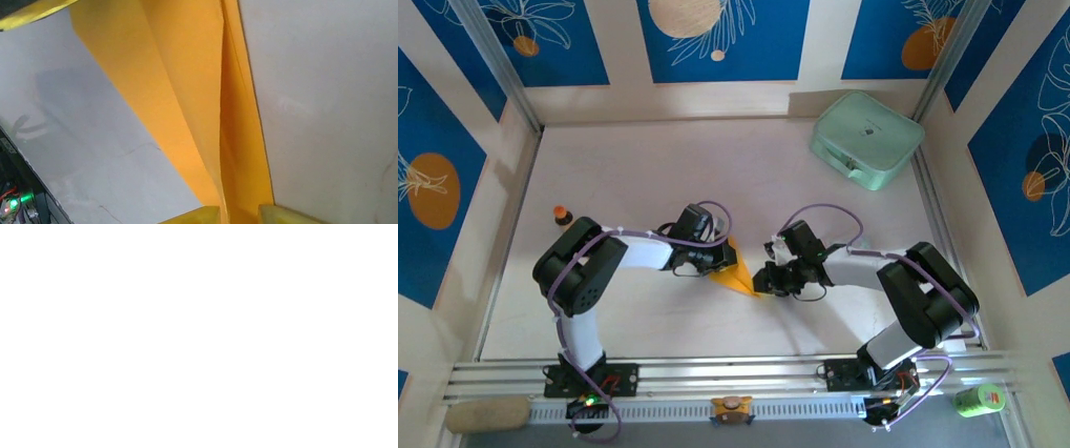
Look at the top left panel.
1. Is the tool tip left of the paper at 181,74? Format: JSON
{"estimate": false}
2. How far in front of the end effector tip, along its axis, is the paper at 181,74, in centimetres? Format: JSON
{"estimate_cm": 2.9}
